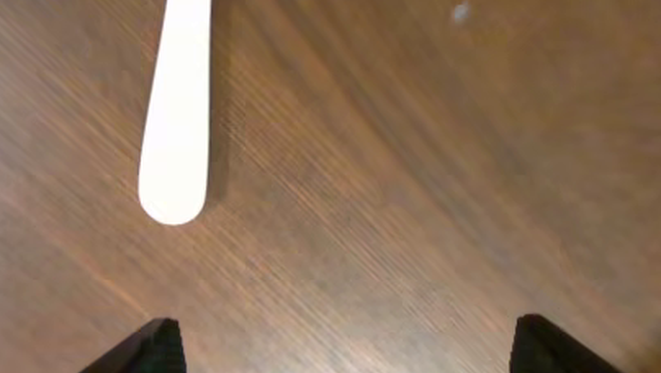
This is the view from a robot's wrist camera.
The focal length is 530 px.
Q: Next: the point at [246, 357] or the point at [634, 49], which is closer to the camera?
A: point at [634, 49]
Q: From the camera's point of view, is the point at [167, 256] more than 3.2 inches away? (yes/no)
A: Yes.
Q: depth from camera for the point at [239, 4]
In inches, please.
A: 6.7
Q: Quick sanity check: the point at [437, 30] more than 4 inches out from the camera? (yes/no)
A: Yes.
Q: How far is the point at [583, 134] to the point at [239, 4] in inches?
A: 5.1
Q: How far does the point at [305, 231] lie from the point of view of this shot in inches?
A: 7.6
